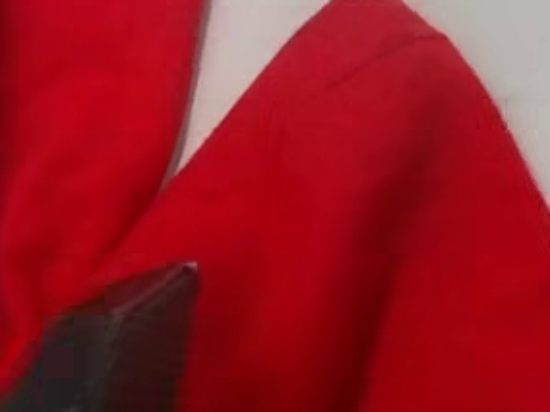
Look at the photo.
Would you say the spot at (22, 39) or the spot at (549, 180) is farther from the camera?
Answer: The spot at (22, 39) sits farther back.
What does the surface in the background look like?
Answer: A plain, pale grey-white surface
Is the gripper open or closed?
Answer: It looks closed
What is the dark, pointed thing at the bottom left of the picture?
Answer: The tip of the gripper
